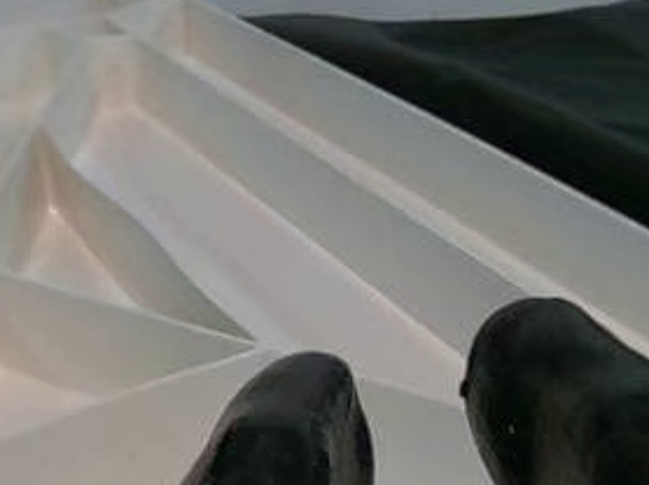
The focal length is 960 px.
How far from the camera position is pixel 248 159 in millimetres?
364

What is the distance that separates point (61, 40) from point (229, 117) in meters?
0.127

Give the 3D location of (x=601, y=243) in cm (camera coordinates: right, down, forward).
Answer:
(8.2, 0.0, 27.7)

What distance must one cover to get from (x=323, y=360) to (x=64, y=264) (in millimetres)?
221

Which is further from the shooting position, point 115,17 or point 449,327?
point 115,17

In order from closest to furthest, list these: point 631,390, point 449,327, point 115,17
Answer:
1. point 631,390
2. point 449,327
3. point 115,17

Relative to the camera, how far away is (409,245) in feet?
0.958

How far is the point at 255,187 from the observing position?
35.5cm

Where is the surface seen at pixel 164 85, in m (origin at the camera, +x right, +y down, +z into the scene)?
(-0.071, -0.070, 0.426)

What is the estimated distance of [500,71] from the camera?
0.481 meters

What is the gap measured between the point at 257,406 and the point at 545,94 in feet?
1.285

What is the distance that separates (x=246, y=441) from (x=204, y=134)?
0.323 metres

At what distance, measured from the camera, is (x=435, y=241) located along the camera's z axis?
0.287 metres

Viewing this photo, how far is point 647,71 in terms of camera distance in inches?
19.52

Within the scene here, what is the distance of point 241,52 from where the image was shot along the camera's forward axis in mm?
449

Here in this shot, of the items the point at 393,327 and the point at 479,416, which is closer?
the point at 479,416

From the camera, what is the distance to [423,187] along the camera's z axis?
334 millimetres

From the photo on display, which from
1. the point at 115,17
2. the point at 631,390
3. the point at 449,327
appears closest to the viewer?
the point at 631,390

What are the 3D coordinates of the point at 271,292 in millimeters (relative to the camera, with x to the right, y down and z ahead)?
(-15, 16, 291)

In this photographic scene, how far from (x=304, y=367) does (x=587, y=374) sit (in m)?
0.031

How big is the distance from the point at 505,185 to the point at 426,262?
44mm

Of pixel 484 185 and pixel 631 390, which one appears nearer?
pixel 631 390

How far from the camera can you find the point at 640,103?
458mm
